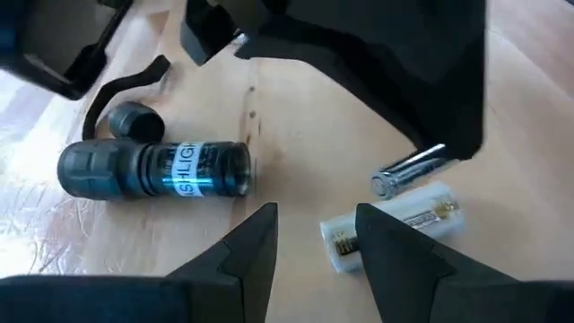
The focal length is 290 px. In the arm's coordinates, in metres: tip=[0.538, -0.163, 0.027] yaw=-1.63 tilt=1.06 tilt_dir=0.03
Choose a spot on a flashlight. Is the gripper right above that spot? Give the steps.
Flashlight: pixel (152, 169)
Where the gripper would land: (319, 230)
Gap right in the picture ~ -0.078 m
Gap up in the picture ~ 0.032 m
Picture right, in the arm's axes = (cos(yaw), sin(yaw)) = (cos(-1.63), sin(-1.63)) = (-0.059, -0.998)
Picture up, in the arm's axes = (-sin(yaw), cos(yaw)) = (0.998, -0.059)
Move = gap right * picture right + gap up * picture up = -0.078 * (-0.059, -0.998) + 0.032 * (0.998, -0.059) = (0.037, 0.076) m
Target = tip + move = (0.538, -0.163) + (0.037, 0.076) = (0.575, -0.087) m
Distance to move = sqrt(0.037**2 + 0.076**2) = 0.085 m
Lined up (within 0.02 m)? 0.085 >= 0.02, so no
